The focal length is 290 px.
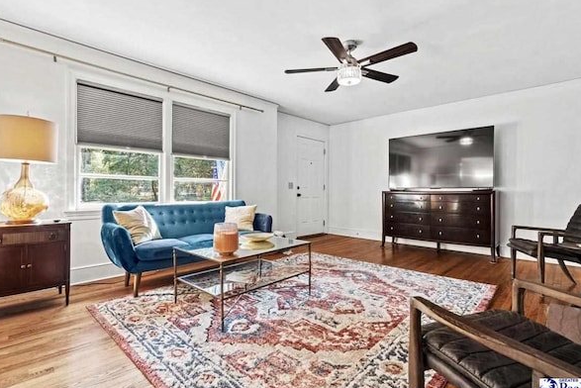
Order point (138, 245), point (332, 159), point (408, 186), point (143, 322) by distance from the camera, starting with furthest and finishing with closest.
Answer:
point (332, 159) > point (408, 186) > point (138, 245) > point (143, 322)

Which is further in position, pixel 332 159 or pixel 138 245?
pixel 332 159

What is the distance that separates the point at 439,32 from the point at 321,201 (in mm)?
4288

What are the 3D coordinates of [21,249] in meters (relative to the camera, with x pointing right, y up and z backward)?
(-2.23, -0.46, -2.41)

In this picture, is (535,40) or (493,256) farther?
(493,256)

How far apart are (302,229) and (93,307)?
417cm

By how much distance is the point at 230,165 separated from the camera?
15.2 ft

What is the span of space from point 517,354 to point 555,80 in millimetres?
4838

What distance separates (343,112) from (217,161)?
268cm

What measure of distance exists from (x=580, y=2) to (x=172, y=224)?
440cm

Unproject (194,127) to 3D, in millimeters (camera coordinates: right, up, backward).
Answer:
(-1388, 966, -4201)

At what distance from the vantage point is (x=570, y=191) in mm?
4064

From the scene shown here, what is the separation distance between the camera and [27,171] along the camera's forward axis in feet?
8.41

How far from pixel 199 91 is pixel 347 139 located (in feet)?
11.4

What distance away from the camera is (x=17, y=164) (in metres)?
2.82

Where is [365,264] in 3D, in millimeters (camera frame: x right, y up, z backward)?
(1001, -941, -3915)

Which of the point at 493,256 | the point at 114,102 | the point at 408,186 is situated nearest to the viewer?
the point at 114,102

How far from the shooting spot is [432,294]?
285 centimetres

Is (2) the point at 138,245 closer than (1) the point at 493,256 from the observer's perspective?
Yes

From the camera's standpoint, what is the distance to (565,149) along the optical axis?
13.4ft

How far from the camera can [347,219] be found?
6473 mm

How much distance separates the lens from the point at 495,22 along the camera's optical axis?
2.62 metres

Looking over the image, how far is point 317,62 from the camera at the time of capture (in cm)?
348
